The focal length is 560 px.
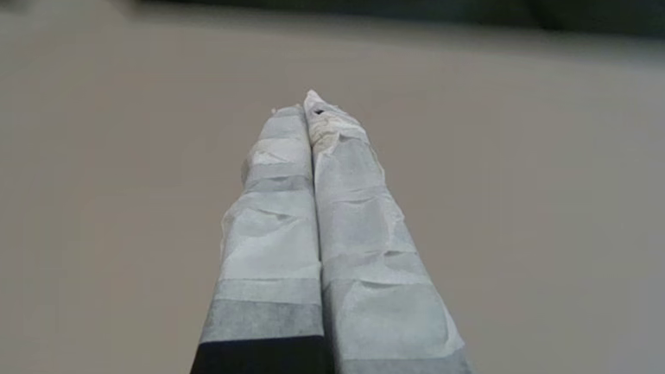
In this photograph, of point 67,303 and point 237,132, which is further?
point 237,132

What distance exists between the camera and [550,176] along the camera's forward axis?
325 millimetres

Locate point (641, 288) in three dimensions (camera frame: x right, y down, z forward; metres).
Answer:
(0.146, 0.048, 0.289)

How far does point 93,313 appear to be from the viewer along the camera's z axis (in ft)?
0.812

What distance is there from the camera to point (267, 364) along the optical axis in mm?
72

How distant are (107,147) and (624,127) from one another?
0.308 metres

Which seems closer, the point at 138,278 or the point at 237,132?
the point at 138,278

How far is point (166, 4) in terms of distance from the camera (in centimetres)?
38.7

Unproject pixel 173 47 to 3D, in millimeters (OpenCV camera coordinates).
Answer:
(-108, -95, 362)

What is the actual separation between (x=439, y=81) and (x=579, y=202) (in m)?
0.109

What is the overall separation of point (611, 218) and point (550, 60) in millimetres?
125

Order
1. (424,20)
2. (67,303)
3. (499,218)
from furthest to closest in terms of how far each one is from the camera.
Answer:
(424,20), (499,218), (67,303)

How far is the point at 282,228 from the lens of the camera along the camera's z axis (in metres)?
0.094

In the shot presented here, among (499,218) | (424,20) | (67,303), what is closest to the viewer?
(67,303)

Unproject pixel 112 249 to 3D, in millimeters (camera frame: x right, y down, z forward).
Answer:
(-110, 31, 268)

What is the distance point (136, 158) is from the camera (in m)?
0.303

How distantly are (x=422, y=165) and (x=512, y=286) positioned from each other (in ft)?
0.262

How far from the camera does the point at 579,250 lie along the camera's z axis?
0.977 ft

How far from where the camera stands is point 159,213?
28.3cm

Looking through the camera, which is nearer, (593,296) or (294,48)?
(593,296)

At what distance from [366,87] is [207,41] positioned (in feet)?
0.370

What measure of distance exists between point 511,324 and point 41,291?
8.61 inches

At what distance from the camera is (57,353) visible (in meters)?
0.235
